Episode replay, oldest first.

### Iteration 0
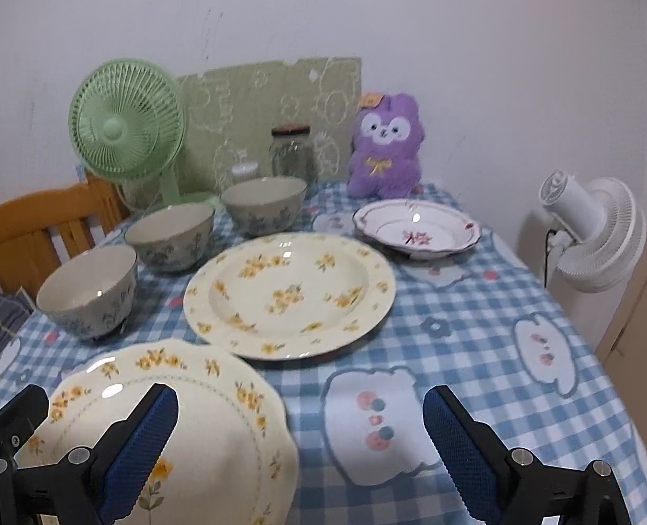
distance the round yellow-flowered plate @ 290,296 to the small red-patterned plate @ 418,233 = 0.22 meters
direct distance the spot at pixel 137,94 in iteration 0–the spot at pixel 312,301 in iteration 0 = 0.39 meters

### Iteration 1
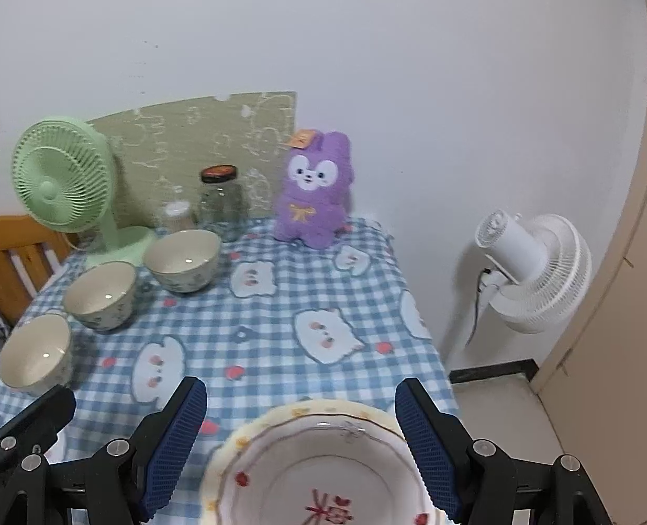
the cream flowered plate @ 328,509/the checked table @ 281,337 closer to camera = the cream flowered plate

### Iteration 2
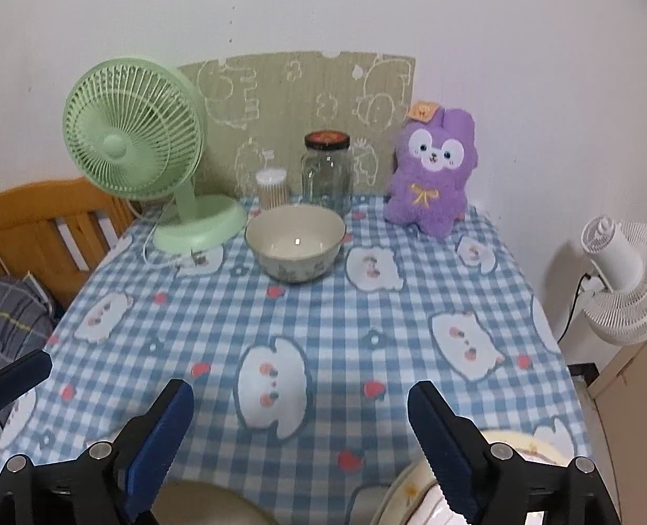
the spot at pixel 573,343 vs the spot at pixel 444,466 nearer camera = the spot at pixel 444,466
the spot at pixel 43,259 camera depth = 0.68 meters

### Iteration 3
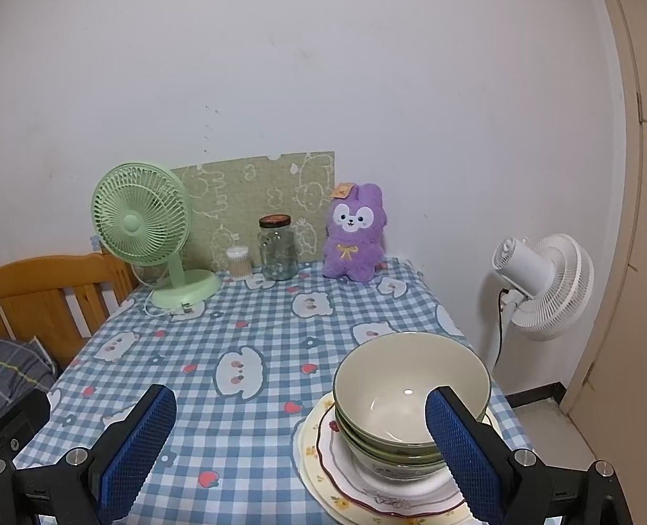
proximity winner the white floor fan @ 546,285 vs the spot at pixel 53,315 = the white floor fan @ 546,285
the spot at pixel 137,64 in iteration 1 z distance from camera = 0.47 meters
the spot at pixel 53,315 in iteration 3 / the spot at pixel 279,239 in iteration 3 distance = 0.81 meters
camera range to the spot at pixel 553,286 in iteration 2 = 0.73 meters
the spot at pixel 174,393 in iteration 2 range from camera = 0.09 meters
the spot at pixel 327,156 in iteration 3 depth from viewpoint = 0.73 meters
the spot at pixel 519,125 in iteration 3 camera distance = 0.72 meters
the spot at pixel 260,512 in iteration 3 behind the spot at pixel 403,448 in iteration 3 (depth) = 0.05 meters
